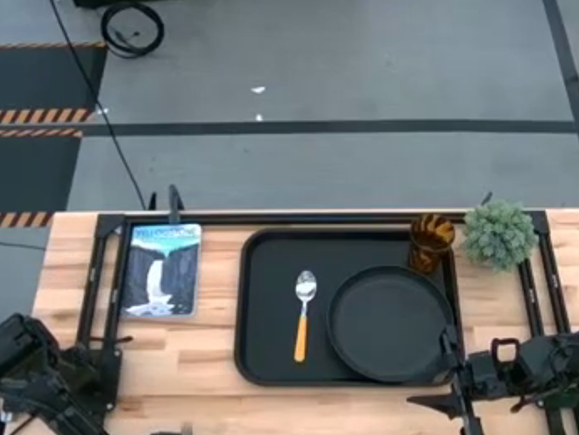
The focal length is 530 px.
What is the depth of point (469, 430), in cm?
76.3
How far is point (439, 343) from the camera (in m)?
0.878
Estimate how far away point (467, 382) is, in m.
0.819
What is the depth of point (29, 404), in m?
0.627
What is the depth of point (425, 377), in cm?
82.0
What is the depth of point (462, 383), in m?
0.806
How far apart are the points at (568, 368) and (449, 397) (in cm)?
18.8
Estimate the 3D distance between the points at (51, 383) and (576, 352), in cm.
72.8
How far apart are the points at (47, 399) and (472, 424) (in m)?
0.565
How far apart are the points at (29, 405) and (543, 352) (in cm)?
66.4
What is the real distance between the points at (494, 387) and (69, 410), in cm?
55.6
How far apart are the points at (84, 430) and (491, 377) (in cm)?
54.0
